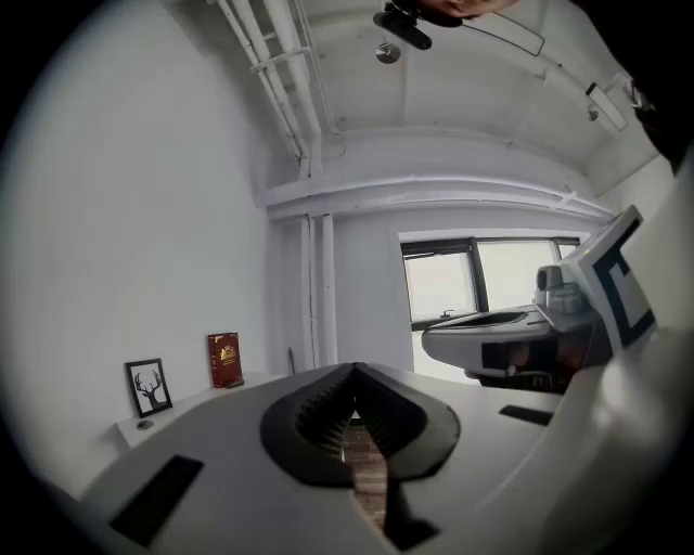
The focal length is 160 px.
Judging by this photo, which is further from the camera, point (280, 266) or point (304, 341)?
point (280, 266)

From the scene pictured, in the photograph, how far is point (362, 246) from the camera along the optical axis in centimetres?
144.1

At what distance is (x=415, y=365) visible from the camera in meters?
1.37

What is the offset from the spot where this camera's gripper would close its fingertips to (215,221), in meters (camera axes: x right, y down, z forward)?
(-0.747, -0.381, 0.624)

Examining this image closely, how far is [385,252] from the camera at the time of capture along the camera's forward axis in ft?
4.66

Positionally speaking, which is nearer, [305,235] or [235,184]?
[235,184]

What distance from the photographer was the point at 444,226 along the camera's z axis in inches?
56.24

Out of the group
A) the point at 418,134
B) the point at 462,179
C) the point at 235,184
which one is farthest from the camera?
the point at 418,134

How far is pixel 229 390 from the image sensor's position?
0.58 metres

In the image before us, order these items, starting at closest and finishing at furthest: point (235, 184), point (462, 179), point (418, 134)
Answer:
point (235, 184)
point (462, 179)
point (418, 134)

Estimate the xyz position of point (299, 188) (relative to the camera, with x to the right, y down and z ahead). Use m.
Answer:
(-0.353, -0.675, 1.074)

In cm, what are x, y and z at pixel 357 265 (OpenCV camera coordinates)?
(7.7, -13.5, 141.4)

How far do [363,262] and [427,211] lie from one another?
837 millimetres

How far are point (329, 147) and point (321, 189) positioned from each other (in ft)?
2.96

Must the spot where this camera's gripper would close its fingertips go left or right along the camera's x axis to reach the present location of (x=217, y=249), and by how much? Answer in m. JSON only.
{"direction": "left", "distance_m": 0.733}

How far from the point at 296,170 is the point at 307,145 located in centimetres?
28.7

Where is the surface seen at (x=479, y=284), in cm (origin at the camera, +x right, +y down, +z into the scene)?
(144.4, 4.3, 152.2)

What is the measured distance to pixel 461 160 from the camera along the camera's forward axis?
4.333 ft

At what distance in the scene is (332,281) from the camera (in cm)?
126.6

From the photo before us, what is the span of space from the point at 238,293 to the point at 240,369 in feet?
1.50

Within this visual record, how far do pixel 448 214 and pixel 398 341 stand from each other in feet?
4.38

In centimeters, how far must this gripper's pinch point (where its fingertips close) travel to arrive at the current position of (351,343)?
128.6

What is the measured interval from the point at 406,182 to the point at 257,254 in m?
1.29

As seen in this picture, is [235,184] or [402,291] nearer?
[235,184]

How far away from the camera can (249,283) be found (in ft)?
3.38

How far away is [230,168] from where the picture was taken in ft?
2.62

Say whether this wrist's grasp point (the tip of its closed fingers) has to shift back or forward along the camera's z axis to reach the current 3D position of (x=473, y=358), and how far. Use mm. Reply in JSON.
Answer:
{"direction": "back", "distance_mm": 25}
